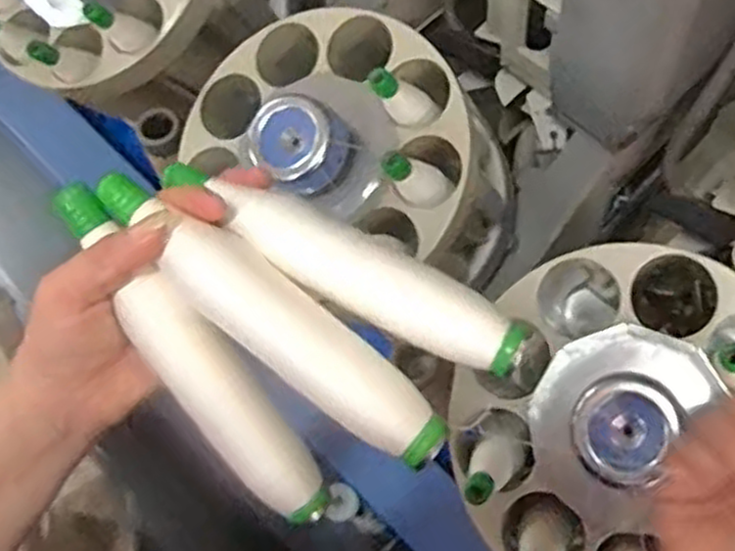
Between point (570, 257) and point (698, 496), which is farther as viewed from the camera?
point (570, 257)

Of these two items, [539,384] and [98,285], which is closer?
[98,285]

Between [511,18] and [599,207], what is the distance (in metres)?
0.22

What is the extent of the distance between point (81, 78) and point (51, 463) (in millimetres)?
428

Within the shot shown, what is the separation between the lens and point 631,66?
24.57 inches

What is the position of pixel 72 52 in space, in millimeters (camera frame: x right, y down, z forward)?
(-261, -201, 712)

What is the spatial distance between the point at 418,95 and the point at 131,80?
27.8 cm

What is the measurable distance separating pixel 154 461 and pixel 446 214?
637 mm

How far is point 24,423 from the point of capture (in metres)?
0.37

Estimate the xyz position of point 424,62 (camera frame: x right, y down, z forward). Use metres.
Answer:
(0.045, -0.167, 0.592)

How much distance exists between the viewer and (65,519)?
0.59 metres

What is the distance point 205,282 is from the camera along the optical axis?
1.239 feet

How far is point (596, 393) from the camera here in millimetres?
471

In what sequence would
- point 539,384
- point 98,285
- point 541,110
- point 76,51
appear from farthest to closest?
point 541,110 > point 76,51 > point 539,384 > point 98,285

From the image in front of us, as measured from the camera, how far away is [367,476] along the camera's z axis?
929 mm

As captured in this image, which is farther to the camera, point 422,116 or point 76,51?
point 76,51

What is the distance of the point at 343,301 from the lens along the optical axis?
1.233 ft

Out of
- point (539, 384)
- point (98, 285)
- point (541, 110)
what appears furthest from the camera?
point (541, 110)

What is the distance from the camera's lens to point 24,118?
145.3 cm

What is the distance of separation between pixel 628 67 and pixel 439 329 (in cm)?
38.3

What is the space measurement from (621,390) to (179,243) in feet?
0.91

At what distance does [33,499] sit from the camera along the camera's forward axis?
1.273 ft

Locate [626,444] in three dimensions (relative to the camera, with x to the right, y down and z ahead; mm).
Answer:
(161, 105, 465)
